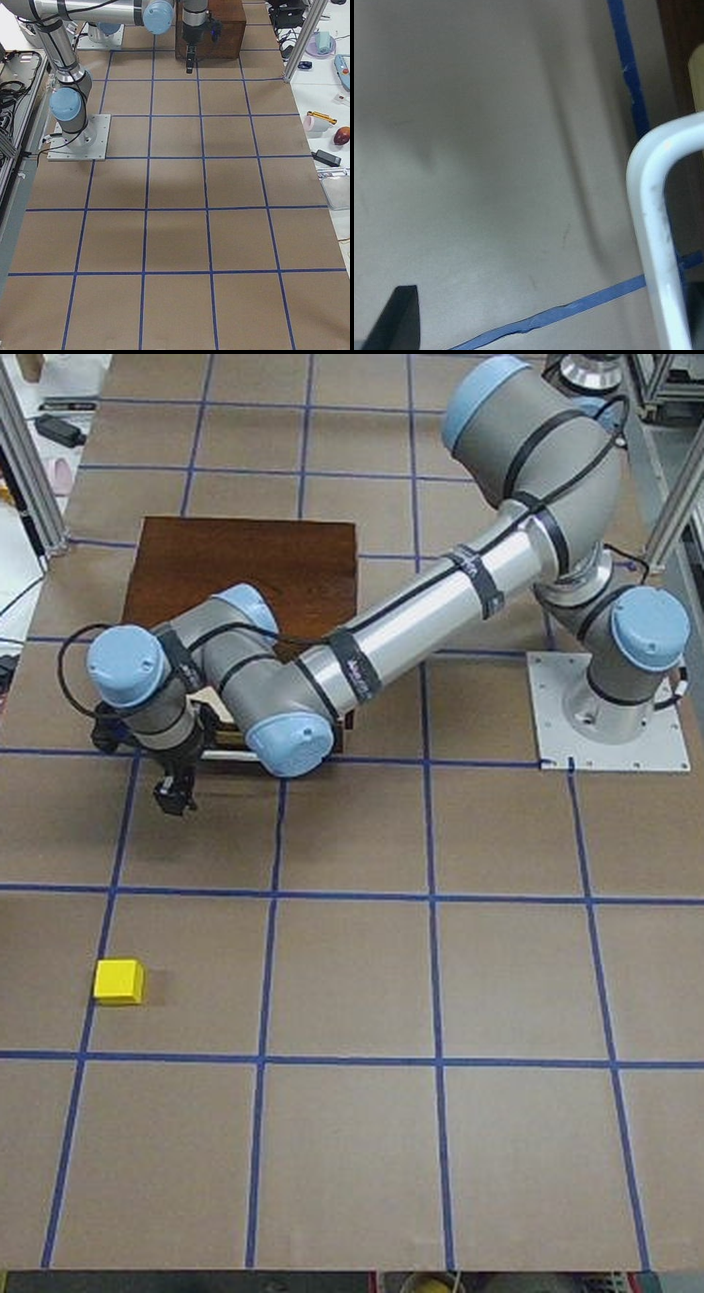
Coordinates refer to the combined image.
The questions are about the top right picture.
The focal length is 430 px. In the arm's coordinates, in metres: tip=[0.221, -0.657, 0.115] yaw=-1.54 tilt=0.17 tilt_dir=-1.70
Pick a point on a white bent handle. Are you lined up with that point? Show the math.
White bent handle: pixel (661, 220)
Going straight down, the gripper lands at: (504, 202)
Error right in the image ≈ 0.047 m
Error up in the image ≈ 0.024 m (measured parallel to the ground, though from here the point appears below the landing spot)
Image right, in the arm's axes = (cos(yaw), sin(yaw)) = (cos(-1.54), sin(-1.54)) = (0.031, -1.000)
Image up, in the arm's axes = (-sin(yaw), cos(yaw)) = (1.000, 0.031)
Move = error right × image right + error up × image up = 0.047 × (0.031, -1.000) + 0.024 × (1.000, 0.031) = (0.025, -0.046) m
Goal = tip + move = (0.221, -0.657) + (0.025, -0.046) = (0.246, -0.703) m
Length of the move = √(0.025² + (-0.046)²) = 0.052 m
Lined up (within 0.02 m)? 0.052 ≥ 0.02, so no
